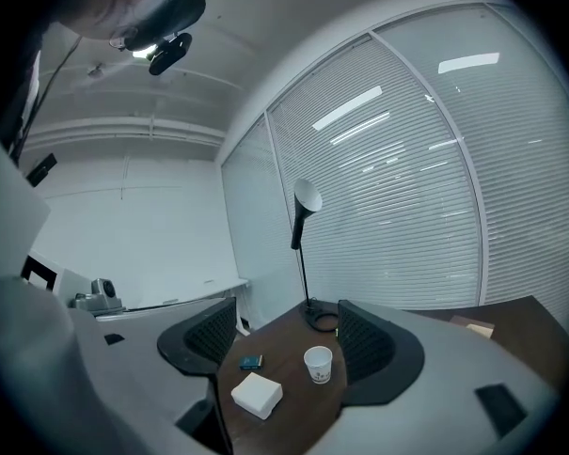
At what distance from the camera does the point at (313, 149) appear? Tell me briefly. The point at (313, 149) has a depth from the camera of 0.835 metres.
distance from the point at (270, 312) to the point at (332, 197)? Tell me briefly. The distance of the point at (270, 312) from the point at (332, 197) is about 1.273 metres.
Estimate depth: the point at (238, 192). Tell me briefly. The distance between the lens and the point at (238, 192) is 1.513 metres.
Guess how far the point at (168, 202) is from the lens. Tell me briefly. Seen from the camera, the point at (168, 202) lies at a depth of 1.445 metres.
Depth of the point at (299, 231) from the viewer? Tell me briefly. Seen from the camera, the point at (299, 231) lies at a depth of 0.637 metres.
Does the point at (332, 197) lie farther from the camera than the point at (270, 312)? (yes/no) No
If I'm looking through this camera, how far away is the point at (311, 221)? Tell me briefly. From where the picture was taken, the point at (311, 221) is about 0.915 metres away.
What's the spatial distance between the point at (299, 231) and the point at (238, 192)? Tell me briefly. The 3D distance between the point at (299, 231) and the point at (238, 192) comes to 1.128 metres.
